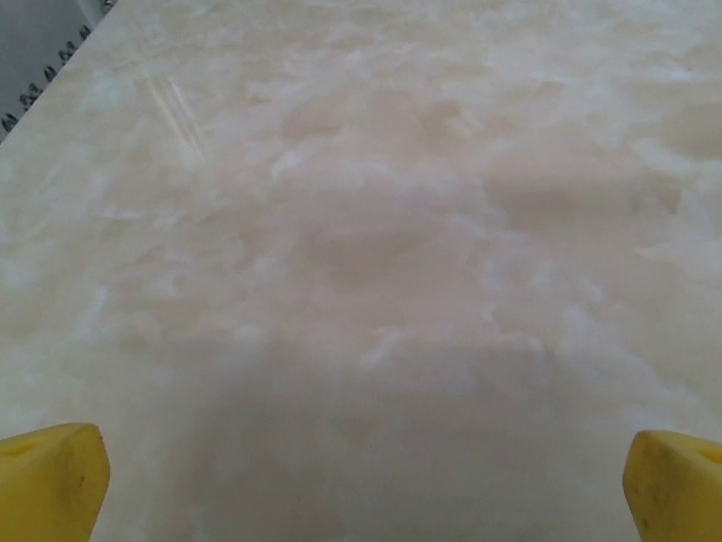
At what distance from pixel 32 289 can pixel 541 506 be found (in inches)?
8.26

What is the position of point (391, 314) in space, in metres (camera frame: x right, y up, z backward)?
(0.011, -0.015, -0.183)

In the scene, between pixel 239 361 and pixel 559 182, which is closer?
pixel 239 361

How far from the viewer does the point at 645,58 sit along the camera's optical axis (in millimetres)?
245

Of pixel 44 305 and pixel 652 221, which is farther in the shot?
pixel 44 305

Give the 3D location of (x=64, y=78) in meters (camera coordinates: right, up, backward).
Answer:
(-0.186, 0.121, -0.322)

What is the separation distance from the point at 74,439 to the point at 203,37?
301 millimetres

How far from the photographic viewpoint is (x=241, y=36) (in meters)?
0.320

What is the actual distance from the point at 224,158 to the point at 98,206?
63mm

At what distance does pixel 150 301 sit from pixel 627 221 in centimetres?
18.3

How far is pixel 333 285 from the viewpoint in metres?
0.194

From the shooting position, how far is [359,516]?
145 millimetres

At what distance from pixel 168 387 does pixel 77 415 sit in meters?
0.033

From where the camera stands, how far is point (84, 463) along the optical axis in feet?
0.294

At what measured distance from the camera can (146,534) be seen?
0.497ft

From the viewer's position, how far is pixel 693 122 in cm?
21.5

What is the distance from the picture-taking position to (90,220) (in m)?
0.239

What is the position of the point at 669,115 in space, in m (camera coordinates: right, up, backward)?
(0.132, 0.066, -0.219)

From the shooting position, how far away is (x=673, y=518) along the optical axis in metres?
0.082

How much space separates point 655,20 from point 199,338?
26.9 cm

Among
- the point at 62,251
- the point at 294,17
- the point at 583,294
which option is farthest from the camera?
the point at 294,17

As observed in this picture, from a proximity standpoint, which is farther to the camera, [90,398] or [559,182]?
[559,182]

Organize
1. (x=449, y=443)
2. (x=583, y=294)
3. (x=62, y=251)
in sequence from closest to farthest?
(x=449, y=443), (x=583, y=294), (x=62, y=251)
